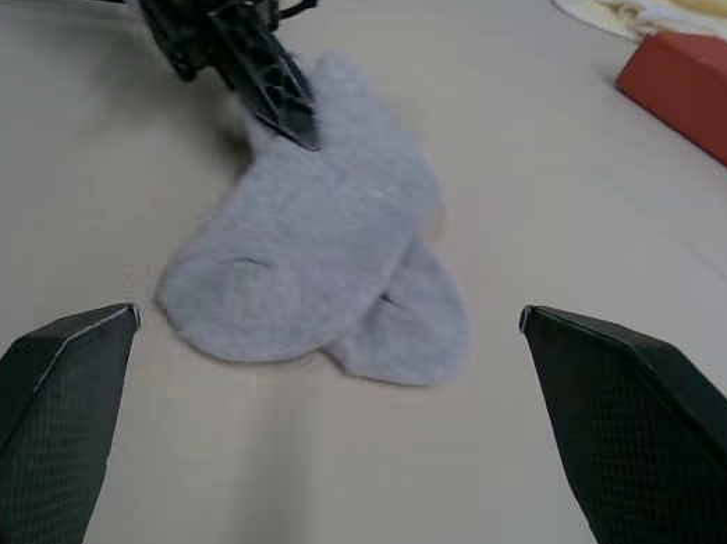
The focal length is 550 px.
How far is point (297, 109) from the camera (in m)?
0.248
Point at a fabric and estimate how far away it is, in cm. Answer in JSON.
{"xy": [302, 248], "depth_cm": 22.4}
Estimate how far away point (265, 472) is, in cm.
16.6
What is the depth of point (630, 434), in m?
0.070
